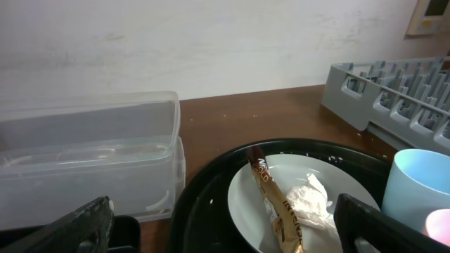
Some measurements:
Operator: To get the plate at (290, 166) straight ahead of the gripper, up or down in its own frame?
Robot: Down
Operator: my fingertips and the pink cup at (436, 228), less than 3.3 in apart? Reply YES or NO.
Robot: NO
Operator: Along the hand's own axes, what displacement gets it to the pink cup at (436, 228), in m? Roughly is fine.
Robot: Right by 0.18 m / down by 0.09 m / forward by 0.06 m
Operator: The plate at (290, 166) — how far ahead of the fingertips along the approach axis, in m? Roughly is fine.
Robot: 0.23 m
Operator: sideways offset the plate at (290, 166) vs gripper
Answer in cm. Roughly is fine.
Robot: Right by 10 cm
